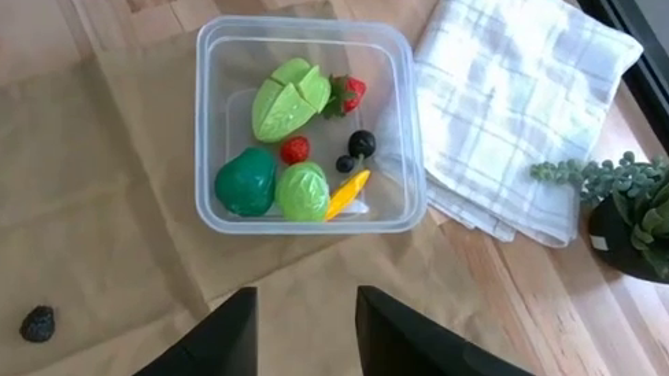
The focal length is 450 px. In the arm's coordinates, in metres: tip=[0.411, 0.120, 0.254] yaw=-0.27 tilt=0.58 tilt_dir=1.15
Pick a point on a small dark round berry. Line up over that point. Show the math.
Small dark round berry: pixel (346, 163)
Spot straight below the gripper: (251, 320)
Gap right in the image ~ 0.078 m
Gap up in the image ~ 0.133 m
Image right, in the arm's axes = (cos(yaw), sin(yaw)) = (cos(-0.27), sin(-0.27)) = (0.964, -0.267)
Image up, in the arm's axes = (-sin(yaw), cos(yaw)) = (0.267, 0.964)
Move = gap right * image right + gap up * image up = 0.078 * (0.964, -0.267) + 0.133 * (0.267, 0.964) = (0.111, 0.107) m
New position = tip + move = (0.411, 0.120) + (0.111, 0.107) = (0.522, 0.227) m
Distance to move = sqrt(0.111**2 + 0.107**2) = 0.154 m
Lined up before the move (within 0.02 m)? 0.154 >= 0.02, so no
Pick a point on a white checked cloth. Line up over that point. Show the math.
White checked cloth: pixel (522, 62)
Spot straight below the gripper: (251, 320)
Gap right in the image ~ 0.259 m
Gap up in the image ~ 0.247 m
Image right, in the arm's axes = (cos(yaw), sin(yaw)) = (cos(-0.27), sin(-0.27)) = (0.964, -0.267)
Image up, in the arm's axes = (-sin(yaw), cos(yaw)) = (0.267, 0.964)
Move = gap right * image right + gap up * image up = 0.259 * (0.964, -0.267) + 0.247 * (0.267, 0.964) = (0.316, 0.169) m
New position = tip + move = (0.411, 0.120) + (0.316, 0.169) = (0.727, 0.289) m
Distance to move = sqrt(0.316**2 + 0.169**2) = 0.358 m
Lined up before the move (within 0.02 m)? 0.358 >= 0.02, so no
